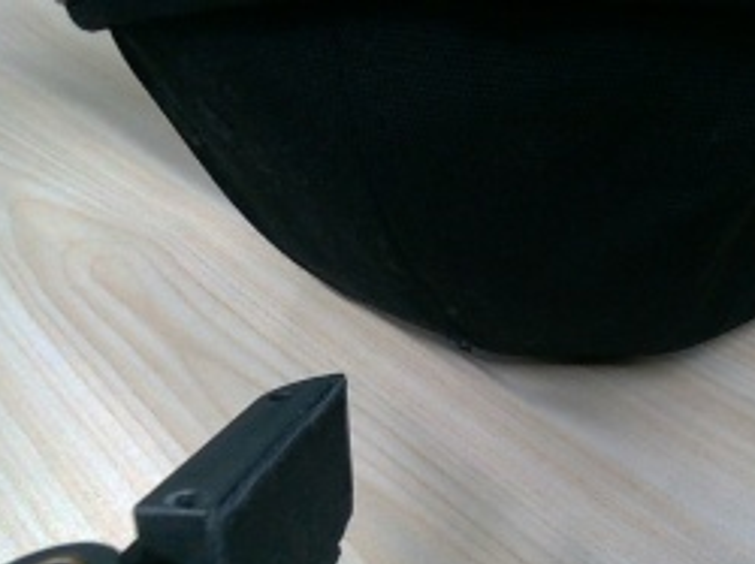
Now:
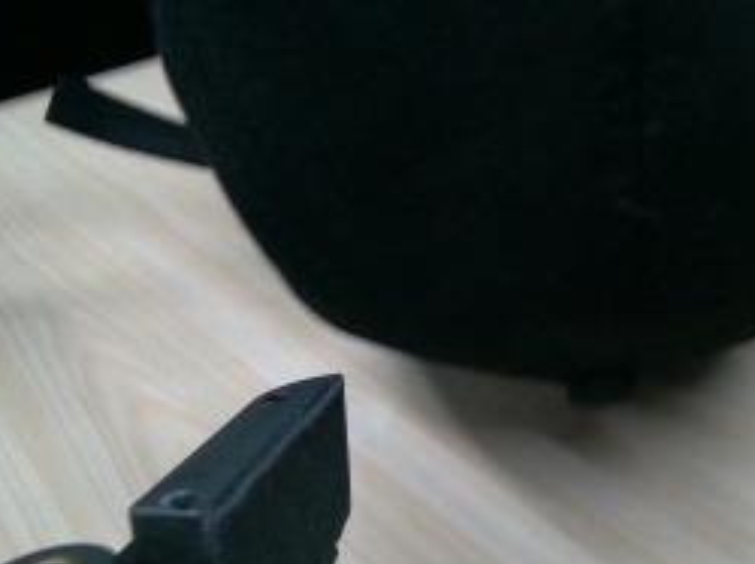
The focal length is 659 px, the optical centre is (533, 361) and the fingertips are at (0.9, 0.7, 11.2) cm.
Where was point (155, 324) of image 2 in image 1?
[36, 123]
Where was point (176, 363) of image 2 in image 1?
[63, 162]
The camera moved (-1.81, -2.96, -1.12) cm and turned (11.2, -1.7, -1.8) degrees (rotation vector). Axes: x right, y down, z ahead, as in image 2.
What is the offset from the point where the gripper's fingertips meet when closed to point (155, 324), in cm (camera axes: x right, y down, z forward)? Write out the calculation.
Same point in image 1: (36, 123)
Lens distortion: small
Without the rotation = (36, 123) rotated by (-11.2, 1.7, 1.8) degrees = (95, 250)
Shift in y = 250 − 324 = -74 px
Pixels from centre = 250 − 361 = -111 px
Depth = (focal length × move down − pixels from centre × move ahead) / shift = (659 × (-2.96) − (-111) × (-1.12)) / (-74) = (-1950.64 − 124.32) / (-74) = -2074.96 / (-74) = 28.0 cm
Right of the camera = (x − centre x) × depth / focal length = (155 − 533) × 28.0 / 659 = -16.1 cm
Down from the camera = (y − centre y) × depth / focal length = (324 − 361) × 28.0 / 659 = -1.6 cm
Offset = (right, down, depth) − fingertips = (-16.1, -1.6, 28.0) − (0.9, 0.7, 11.2) = (-17.0, -2.3, 16.8) cm
If I closed now, would that point be between the fingertips? no
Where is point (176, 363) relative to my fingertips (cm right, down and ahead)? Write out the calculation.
Same point in image 1: (63, 162)
Lens distortion: small
Without the rotation = (63, 162) rotated by (-11.2, 1.7, 1.8) degrees = (114, 286)
Shift in y = 286 − 363 = -77 px
Pixels from centre = 286 − 361 = -75 px
Depth = (focal length × move down − pixels from centre × move ahead) / shift = (659 × (-2.96) − (-75) × (-1.12)) / (-77) = (-1950.64 − 84) / (-77) = -2034.64 / (-77) = 26.4 cm
Right of the camera = (x − centre x) × depth / focal length = (176 − 533) × 26.4 / 659 = -14.3 cm
Down from the camera = (y − centre y) × depth / focal length = (363 − 361) × 26.4 / 659 = 0.1 cm
Offset = (right, down, depth) − fingertips = (-14.3, 0.1, 26.4) − (0.9, 0.7, 11.2) = (-15.2, -0.6, 15.2) cm
If I closed now, would that point be between the fingertips? no
